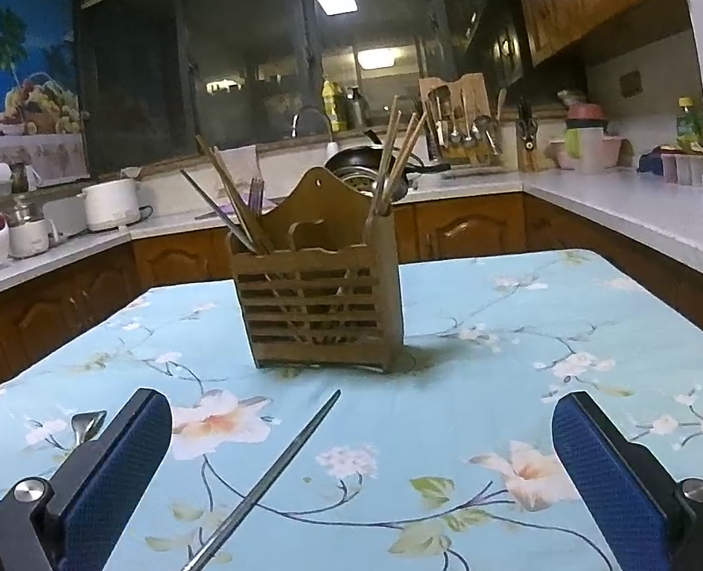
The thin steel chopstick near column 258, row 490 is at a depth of 25 cm.
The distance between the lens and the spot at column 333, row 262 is 37 cm.
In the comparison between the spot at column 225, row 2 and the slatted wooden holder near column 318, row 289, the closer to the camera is the slatted wooden holder near column 318, row 289.
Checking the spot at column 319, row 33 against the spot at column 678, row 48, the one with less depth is the spot at column 678, row 48.
